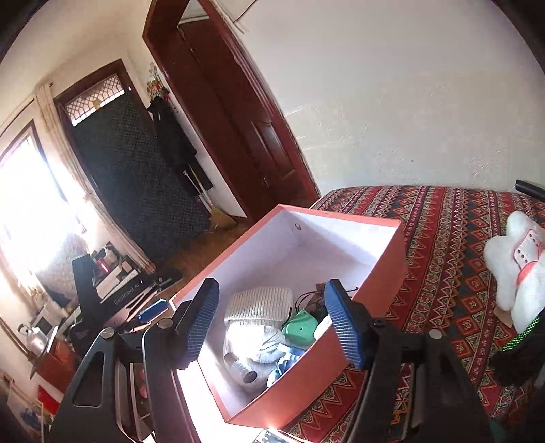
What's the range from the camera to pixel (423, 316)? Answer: It's 23.5 cm away.
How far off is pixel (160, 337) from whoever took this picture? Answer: I'd estimate 6.4 cm.
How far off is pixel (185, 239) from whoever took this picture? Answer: Close to 229.9 cm.
